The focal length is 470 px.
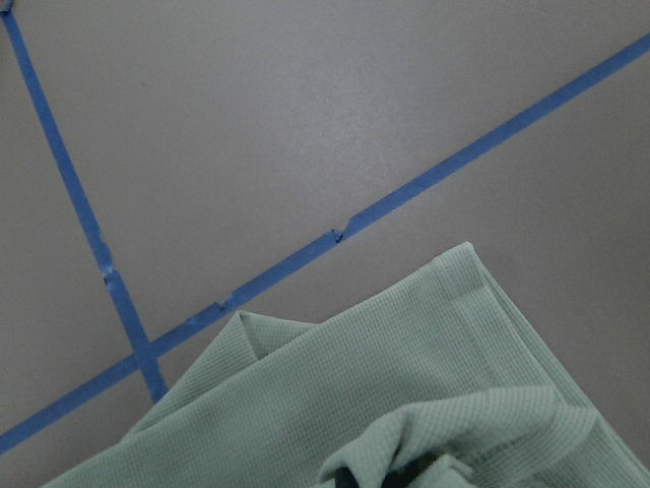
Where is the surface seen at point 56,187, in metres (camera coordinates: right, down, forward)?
(-0.182, -0.037, 0.317)

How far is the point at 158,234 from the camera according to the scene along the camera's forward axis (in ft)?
0.944

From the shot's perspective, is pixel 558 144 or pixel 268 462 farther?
pixel 558 144

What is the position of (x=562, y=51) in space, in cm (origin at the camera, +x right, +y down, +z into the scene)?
(14.9, -12.1, 29.6)

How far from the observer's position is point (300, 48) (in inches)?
13.10

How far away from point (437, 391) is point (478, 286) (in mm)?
57

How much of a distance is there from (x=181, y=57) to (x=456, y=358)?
285 mm

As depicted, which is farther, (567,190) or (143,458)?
(567,190)

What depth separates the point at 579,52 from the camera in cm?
29.3

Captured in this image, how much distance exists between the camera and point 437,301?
0.242m

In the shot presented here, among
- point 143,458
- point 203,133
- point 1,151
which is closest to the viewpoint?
point 143,458

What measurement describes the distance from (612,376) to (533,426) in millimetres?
53

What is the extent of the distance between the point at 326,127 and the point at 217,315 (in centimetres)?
13.5

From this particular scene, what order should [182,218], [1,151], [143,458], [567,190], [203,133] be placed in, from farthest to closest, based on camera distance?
1. [1,151]
2. [203,133]
3. [182,218]
4. [567,190]
5. [143,458]

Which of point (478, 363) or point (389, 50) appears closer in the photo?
point (478, 363)

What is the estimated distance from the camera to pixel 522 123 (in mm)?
279

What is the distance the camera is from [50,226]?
0.997 feet

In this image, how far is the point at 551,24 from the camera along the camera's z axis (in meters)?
0.305

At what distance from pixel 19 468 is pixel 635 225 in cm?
34.4

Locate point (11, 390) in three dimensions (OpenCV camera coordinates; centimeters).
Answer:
(-17.6, 8.3, 26.1)

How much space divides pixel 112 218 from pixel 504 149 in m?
0.244

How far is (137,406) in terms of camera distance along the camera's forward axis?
0.246 meters

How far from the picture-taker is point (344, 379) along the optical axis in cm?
23.4
